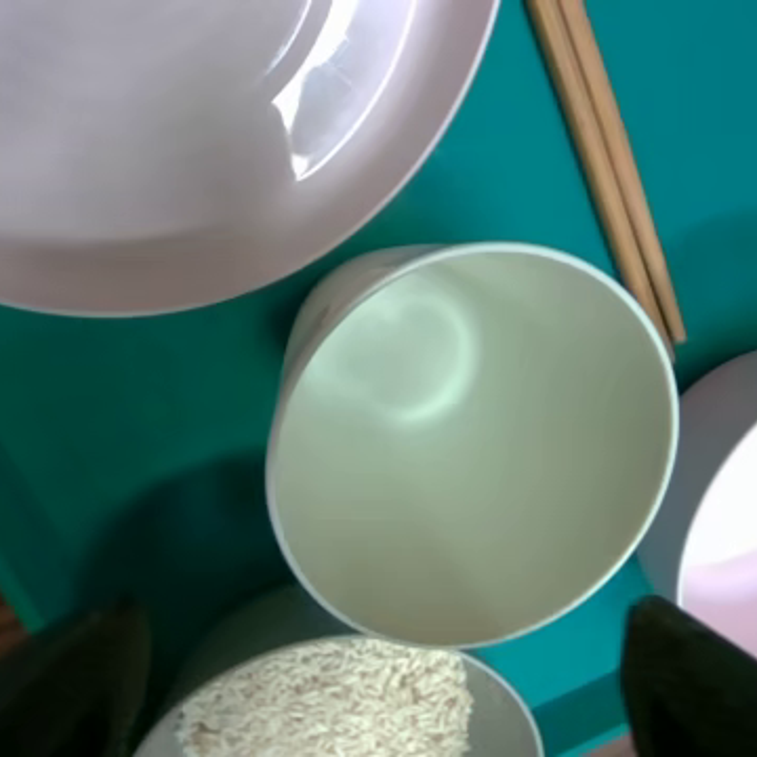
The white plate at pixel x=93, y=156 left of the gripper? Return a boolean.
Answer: True
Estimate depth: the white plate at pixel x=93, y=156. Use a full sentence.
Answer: Relative to the camera, the white plate at pixel x=93, y=156 sits at a depth of 171 mm.
